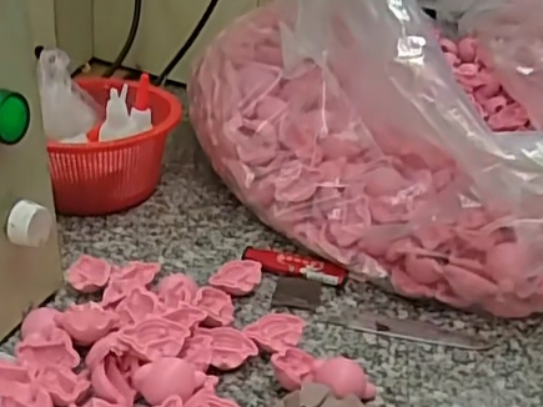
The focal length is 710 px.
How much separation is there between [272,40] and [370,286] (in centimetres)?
25.0

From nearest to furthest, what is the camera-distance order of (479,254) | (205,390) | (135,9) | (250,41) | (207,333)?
(205,390)
(207,333)
(479,254)
(250,41)
(135,9)

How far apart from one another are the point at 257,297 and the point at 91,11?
0.473m

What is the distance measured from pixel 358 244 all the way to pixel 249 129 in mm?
125

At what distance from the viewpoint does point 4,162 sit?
0.385 m

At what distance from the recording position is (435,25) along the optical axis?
808 millimetres

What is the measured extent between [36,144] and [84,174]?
139mm

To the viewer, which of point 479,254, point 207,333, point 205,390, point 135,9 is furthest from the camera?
point 135,9

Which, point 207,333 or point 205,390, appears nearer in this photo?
point 205,390

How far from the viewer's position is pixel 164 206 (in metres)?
0.584

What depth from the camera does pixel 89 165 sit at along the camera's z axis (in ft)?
1.756

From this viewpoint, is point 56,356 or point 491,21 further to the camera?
point 491,21

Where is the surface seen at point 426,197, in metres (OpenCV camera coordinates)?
(0.105, -0.003, 0.494)

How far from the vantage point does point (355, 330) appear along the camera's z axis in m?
0.457

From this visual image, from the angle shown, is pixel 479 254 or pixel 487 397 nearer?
pixel 487 397

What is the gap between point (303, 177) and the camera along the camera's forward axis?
516 mm

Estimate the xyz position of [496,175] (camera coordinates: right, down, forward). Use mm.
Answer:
(140, -17, 456)

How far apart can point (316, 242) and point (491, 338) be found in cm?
13.1

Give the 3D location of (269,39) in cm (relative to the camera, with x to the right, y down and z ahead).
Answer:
(-0.3, -14.0, 62.9)

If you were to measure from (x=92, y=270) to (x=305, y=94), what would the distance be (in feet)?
0.712

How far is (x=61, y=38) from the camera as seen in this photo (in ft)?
2.703

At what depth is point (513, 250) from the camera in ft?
1.541

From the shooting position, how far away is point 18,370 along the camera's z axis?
1.254 feet
